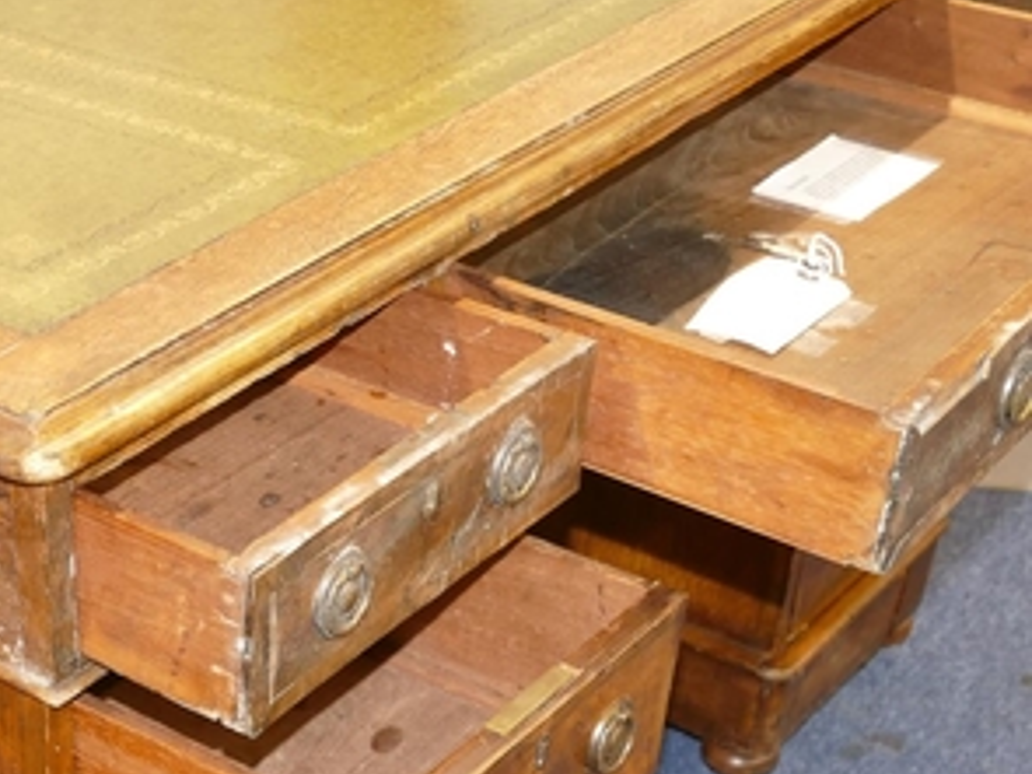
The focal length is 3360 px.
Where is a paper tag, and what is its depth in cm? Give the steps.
Pixel: (844, 180)
Endpoints: (753, 190), (939, 162)
Size in pixels = √((939 − 753)² + (190 − 162)²) = 188 px
Physical size ≈ 14.0 cm
Distance from the camera = focal length × physical size / size in pixels = 3360 × 14.0 / 188 = 250.2 cm
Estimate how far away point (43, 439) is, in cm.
191.8
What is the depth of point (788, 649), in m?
2.996
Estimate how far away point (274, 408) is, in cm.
229.8
